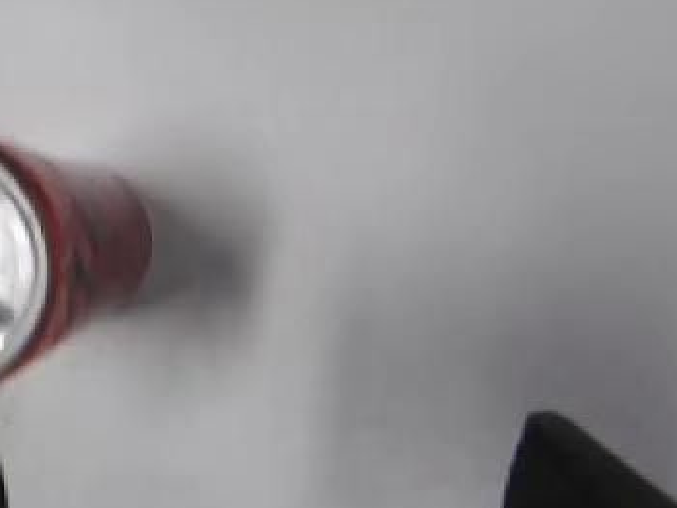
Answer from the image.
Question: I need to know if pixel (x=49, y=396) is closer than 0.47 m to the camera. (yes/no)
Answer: yes

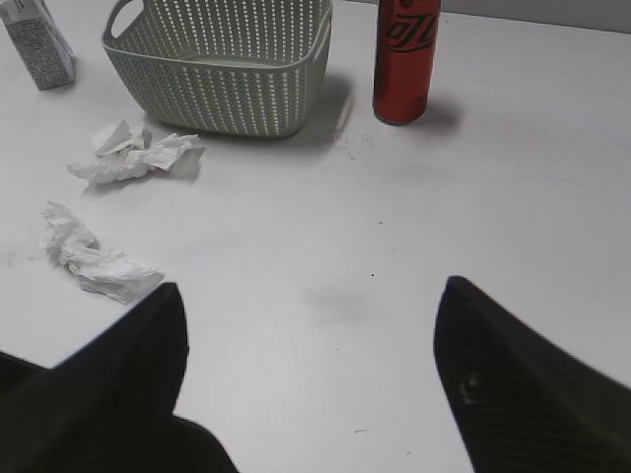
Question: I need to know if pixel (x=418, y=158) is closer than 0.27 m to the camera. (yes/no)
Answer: no

